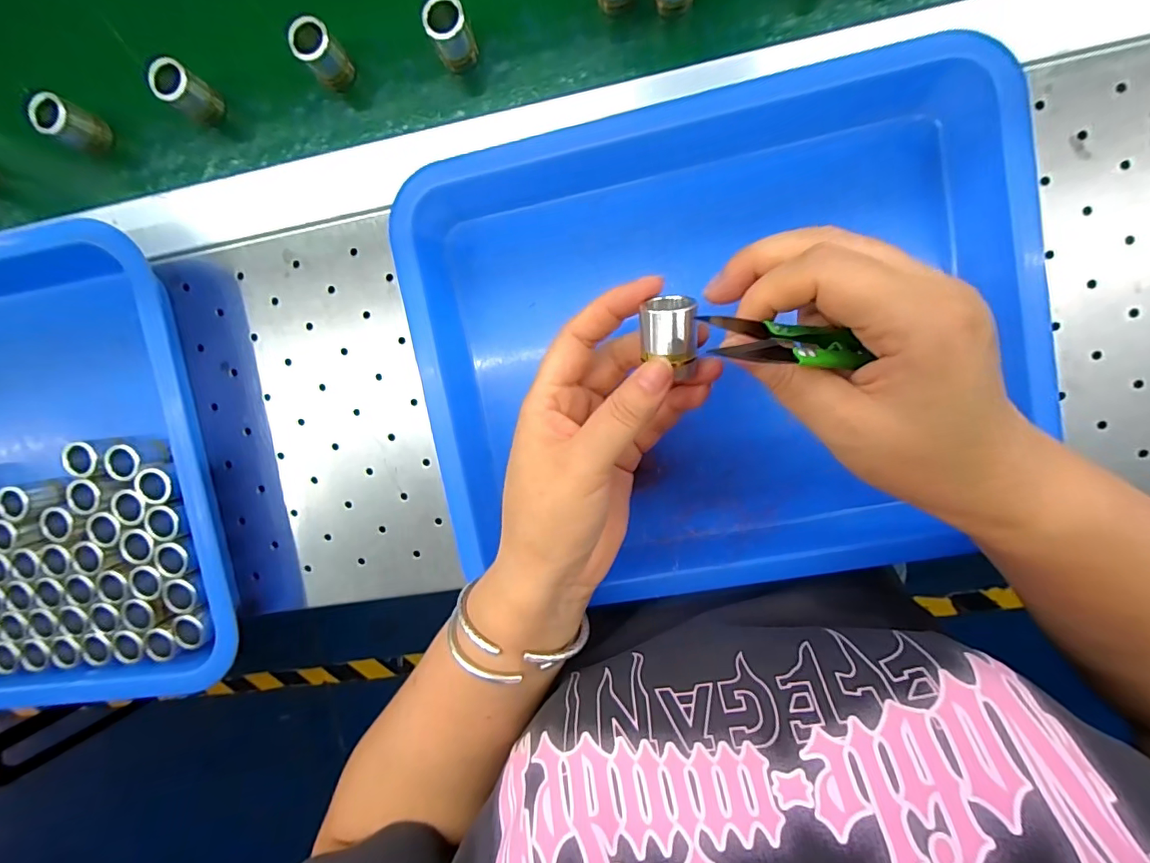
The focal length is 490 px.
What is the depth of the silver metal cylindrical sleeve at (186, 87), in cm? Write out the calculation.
Opposite edges: (149, 64), (221, 122)
Real size ~ 5.6 cm
Apparent size = sqrt((221 - 149)**2 + (122 - 64)**2) = 92 px
Distance from the camera = focal length * real size / apparent size = 490 * 5.6 / 92 = 29.8 cm
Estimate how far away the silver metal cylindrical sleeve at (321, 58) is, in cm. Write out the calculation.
Opposite edges: (294, 19), (346, 90)
Real size ~ 5.1 cm
Apparent size = sqrt((346 - 294)**2 + (90 - 19)**2) = 88 px
Distance from the camera = focal length * real size / apparent size = 490 * 5.1 / 88 = 28.4 cm
